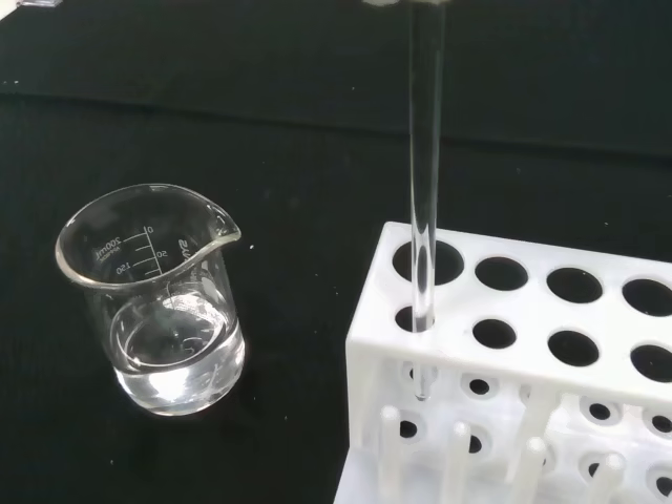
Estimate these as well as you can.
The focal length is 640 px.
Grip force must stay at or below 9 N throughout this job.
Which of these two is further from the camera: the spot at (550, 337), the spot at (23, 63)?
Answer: spot at (23, 63)
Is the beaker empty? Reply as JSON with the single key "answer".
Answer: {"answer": "no"}
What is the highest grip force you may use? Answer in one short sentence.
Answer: The highest grip force I may use is 9 N.
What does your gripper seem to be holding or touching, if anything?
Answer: Apparently a clear glass tube
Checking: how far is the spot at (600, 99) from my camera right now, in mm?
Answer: 519
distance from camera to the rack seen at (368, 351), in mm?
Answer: 246
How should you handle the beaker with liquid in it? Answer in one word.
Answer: Gently
